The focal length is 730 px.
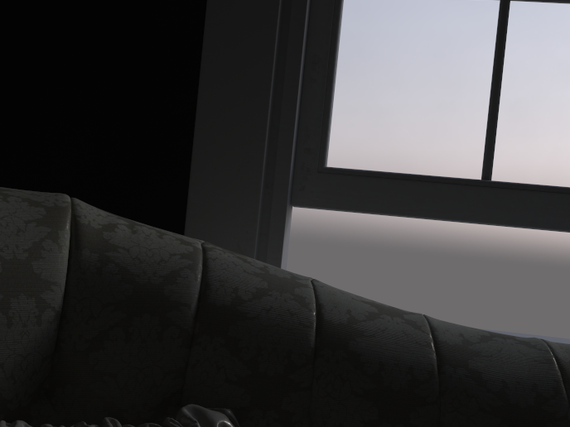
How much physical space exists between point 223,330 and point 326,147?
761mm

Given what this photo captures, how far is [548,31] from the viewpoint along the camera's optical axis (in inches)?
70.5

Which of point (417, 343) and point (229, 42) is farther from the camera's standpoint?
point (229, 42)

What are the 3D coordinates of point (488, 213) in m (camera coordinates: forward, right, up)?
(1.76, 0.49, 0.00)

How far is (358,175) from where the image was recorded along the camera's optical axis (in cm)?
181

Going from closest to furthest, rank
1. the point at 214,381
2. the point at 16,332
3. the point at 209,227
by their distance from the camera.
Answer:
the point at 16,332, the point at 214,381, the point at 209,227

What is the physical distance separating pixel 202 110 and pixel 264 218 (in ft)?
0.99

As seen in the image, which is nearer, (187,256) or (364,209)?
(187,256)

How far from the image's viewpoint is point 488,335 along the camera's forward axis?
130 cm

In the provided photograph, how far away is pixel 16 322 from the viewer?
1.07 metres

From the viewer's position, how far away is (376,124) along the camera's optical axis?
1.83 m

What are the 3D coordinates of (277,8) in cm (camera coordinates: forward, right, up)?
(177, -2, 48)

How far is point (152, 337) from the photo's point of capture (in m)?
1.15

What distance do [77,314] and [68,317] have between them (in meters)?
0.01

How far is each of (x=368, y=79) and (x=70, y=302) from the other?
3.28ft

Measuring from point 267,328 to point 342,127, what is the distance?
0.78 meters

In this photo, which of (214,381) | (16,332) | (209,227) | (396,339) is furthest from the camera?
(209,227)

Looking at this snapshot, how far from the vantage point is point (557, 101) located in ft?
5.83

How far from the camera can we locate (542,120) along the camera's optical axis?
1.78 metres

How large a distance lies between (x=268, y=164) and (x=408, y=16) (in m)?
0.50

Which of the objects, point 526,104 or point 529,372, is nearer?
point 529,372

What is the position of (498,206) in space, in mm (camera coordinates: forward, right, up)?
(1757, 508, 16)

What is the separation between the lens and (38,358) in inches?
43.3
